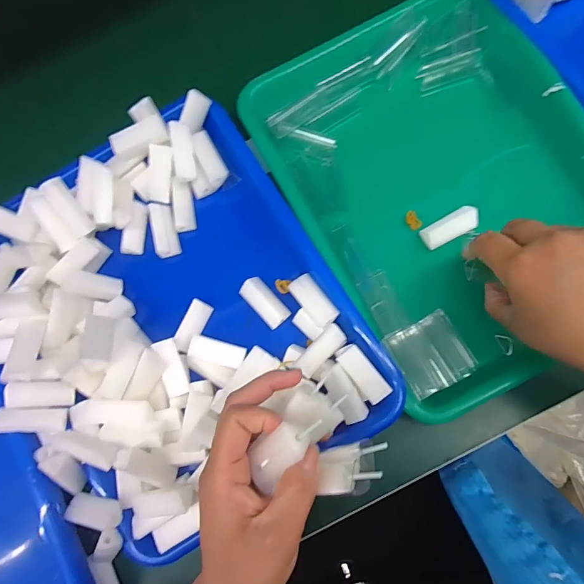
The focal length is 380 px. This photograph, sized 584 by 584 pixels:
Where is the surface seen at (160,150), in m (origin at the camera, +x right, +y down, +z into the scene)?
(-0.113, -0.117, 0.337)

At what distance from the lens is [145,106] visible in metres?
0.34

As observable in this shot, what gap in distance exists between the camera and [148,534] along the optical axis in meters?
0.26

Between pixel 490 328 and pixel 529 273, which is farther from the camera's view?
pixel 490 328

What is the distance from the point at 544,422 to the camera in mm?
619

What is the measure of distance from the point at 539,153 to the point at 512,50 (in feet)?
0.30

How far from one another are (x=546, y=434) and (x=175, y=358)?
51.1 centimetres

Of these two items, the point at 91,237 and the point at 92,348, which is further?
the point at 91,237

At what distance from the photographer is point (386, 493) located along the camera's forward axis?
0.969 feet

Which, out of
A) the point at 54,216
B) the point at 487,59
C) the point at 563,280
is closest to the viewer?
the point at 563,280

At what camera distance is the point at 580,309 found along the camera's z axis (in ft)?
0.75

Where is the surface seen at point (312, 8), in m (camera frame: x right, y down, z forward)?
(0.043, -0.616, 0.927)

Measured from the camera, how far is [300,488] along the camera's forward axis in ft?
0.59

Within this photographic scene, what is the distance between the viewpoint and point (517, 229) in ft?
0.93

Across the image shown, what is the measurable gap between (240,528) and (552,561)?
0.17m

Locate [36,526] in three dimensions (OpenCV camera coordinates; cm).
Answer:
(-21.5, 19.8, 28.6)

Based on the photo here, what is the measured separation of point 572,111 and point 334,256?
0.23 m

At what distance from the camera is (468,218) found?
331mm

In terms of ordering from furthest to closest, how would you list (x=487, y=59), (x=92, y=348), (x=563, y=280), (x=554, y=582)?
(x=487, y=59), (x=92, y=348), (x=563, y=280), (x=554, y=582)

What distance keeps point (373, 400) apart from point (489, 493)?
0.10m

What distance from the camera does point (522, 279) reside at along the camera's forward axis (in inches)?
9.69

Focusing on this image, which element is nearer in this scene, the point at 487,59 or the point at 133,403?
the point at 133,403

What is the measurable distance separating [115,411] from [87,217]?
16.5cm
